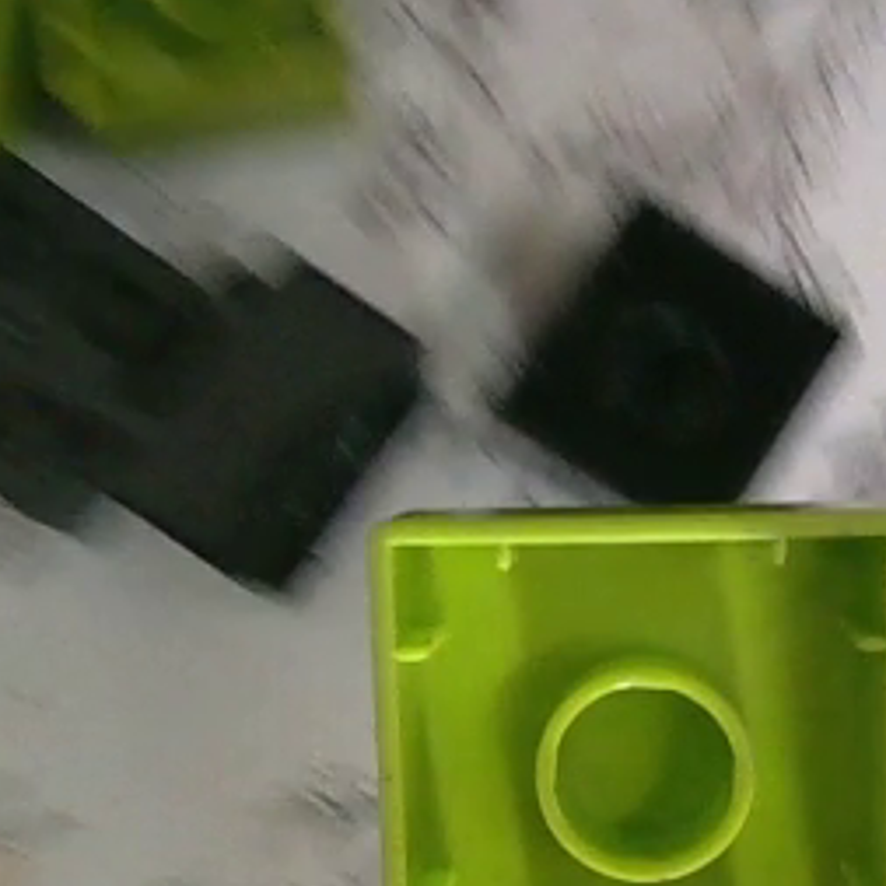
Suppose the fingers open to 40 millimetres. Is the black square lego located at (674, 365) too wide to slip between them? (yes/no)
No
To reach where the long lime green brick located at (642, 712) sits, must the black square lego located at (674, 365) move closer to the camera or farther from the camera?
closer
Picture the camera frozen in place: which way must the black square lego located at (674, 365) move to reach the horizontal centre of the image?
left
